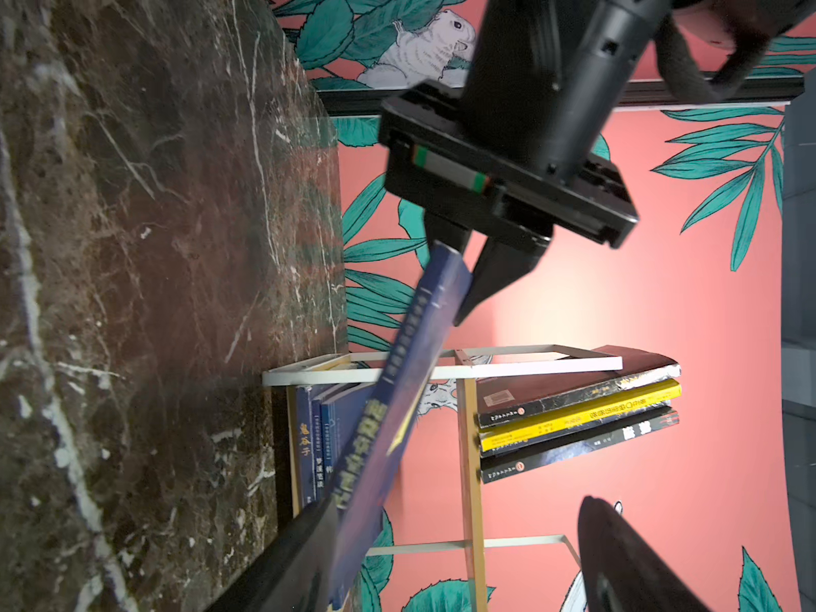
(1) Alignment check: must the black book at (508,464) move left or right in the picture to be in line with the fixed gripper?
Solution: Left
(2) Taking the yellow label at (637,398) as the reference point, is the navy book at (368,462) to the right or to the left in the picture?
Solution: Left
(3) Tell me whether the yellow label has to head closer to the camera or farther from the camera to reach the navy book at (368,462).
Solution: Closer
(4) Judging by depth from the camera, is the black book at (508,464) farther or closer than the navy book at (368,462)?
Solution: Farther
